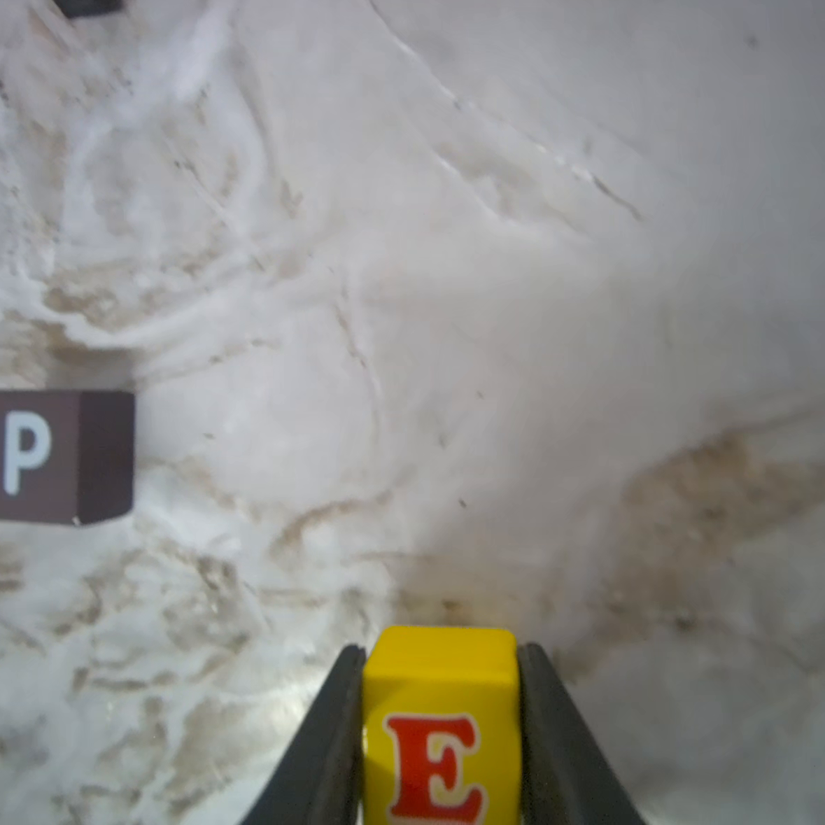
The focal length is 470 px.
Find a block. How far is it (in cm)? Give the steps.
Location: (440, 674)
Endpoints: (363, 725), (519, 725)
Span in the image = 519 - 363 = 156 px
Physical span: about 2.5 cm
Depth = focal length * physical span / span in the image = 470 * 2.5 / 156 = 7.5 cm
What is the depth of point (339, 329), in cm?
11.0
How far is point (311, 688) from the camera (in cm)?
10.9
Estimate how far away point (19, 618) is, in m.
0.127
